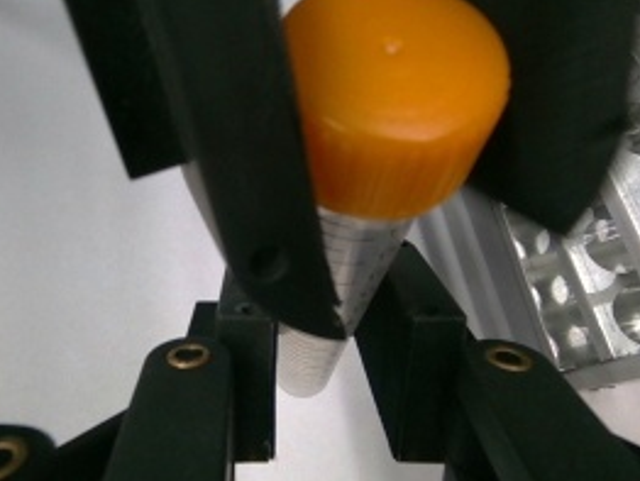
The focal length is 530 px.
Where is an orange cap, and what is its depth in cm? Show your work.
Location: (399, 54)
Edges: (302, 111), (506, 75)
Apparent size = sqrt((506 - 302)^2 + (111 - 75)^2) = 207 px
Physical size: about 1.5 cm
Depth = focal length * physical size / apparent size = 530 * 1.5 / 207 = 3.8 cm
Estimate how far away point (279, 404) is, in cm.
19.4
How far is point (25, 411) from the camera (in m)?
0.195
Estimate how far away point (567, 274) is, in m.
0.171
